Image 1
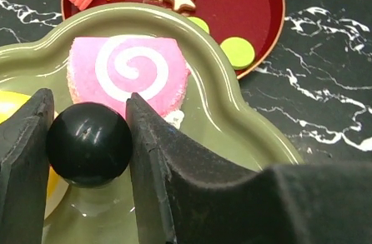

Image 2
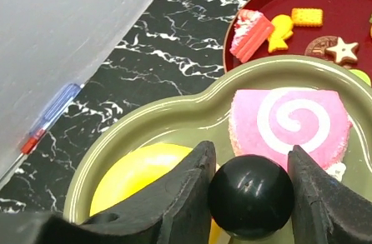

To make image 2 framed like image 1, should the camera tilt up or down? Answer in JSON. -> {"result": "down"}
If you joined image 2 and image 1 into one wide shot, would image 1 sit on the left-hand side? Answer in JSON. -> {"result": "no"}
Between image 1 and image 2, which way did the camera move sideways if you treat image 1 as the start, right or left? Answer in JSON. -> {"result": "left"}
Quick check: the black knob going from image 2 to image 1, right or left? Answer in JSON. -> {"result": "left"}
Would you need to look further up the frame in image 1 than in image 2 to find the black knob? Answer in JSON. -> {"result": "yes"}
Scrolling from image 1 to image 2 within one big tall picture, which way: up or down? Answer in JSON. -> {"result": "up"}
